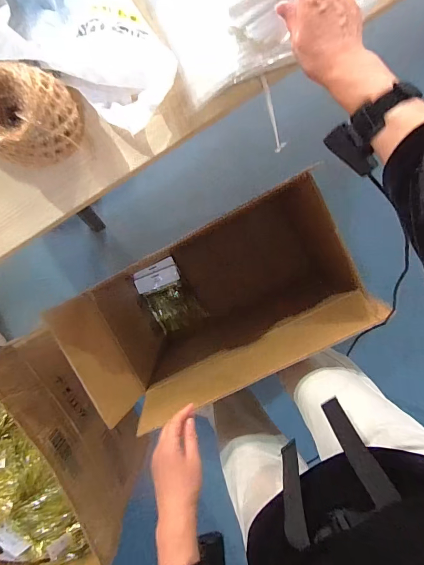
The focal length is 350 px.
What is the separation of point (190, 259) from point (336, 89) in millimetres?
939

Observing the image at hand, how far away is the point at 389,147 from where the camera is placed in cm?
36.0

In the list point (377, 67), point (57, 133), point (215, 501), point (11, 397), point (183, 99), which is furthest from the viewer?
point (215, 501)

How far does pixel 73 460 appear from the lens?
927 millimetres

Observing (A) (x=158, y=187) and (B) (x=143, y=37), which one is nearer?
(B) (x=143, y=37)

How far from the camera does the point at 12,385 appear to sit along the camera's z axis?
877 mm

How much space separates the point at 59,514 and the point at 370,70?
3.838 ft

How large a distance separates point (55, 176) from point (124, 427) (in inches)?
35.62

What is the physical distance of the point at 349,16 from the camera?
0.385 m

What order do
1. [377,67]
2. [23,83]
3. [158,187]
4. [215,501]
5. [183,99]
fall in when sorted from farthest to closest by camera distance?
[158,187] > [215,501] > [183,99] > [23,83] > [377,67]

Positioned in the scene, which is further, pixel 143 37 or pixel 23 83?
pixel 143 37

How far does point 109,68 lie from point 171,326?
958 millimetres

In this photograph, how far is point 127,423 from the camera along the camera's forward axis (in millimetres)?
1222

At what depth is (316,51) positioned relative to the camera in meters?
0.399

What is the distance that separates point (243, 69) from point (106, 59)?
21.8 cm

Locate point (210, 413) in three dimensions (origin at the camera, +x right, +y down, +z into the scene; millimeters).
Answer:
(-5, 490, 1308)

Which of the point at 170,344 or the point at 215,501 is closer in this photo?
the point at 215,501

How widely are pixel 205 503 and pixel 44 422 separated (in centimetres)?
62.0

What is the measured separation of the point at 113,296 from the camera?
98.4 centimetres

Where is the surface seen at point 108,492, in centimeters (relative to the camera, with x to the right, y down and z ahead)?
(-29.7, 60.4, 100.7)

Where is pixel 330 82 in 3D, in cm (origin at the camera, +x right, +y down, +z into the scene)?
(13.2, -22.4, 39.1)

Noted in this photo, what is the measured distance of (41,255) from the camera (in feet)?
4.785

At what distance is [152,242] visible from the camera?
56.32 inches
